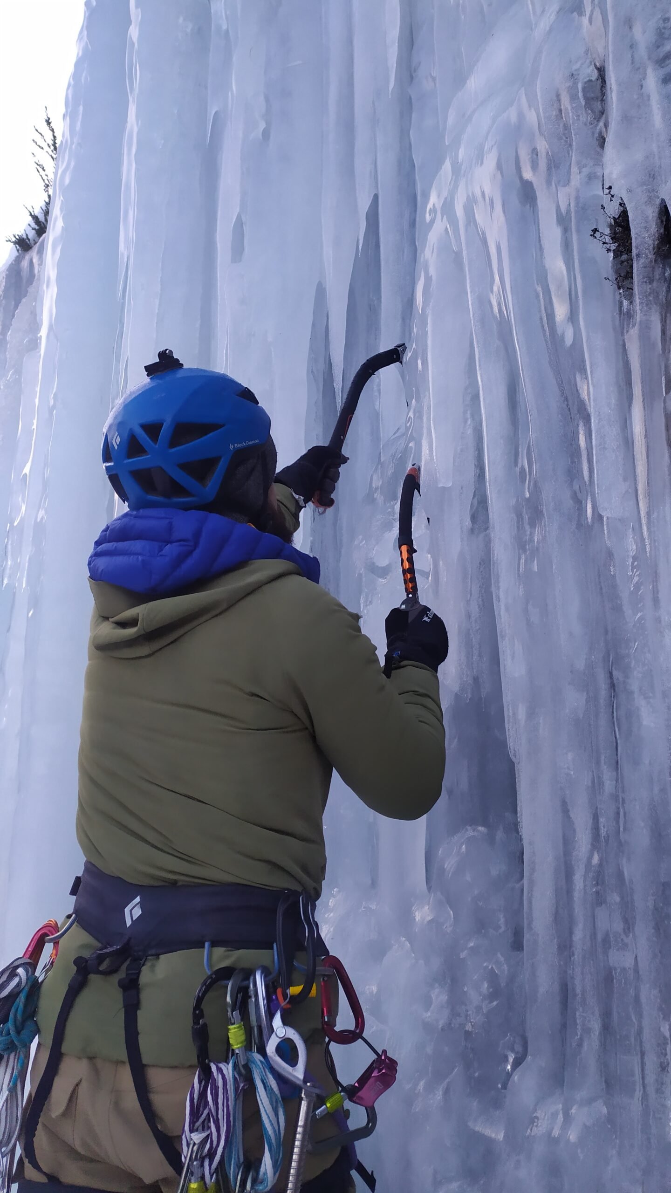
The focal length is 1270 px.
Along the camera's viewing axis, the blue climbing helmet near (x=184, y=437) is 5.5 ft out.
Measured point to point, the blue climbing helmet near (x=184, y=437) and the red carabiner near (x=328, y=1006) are 2.5 ft apart.
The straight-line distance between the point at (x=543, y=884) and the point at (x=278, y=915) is 2.9 ft.
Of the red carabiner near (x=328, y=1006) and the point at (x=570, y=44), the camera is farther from the point at (x=570, y=44).
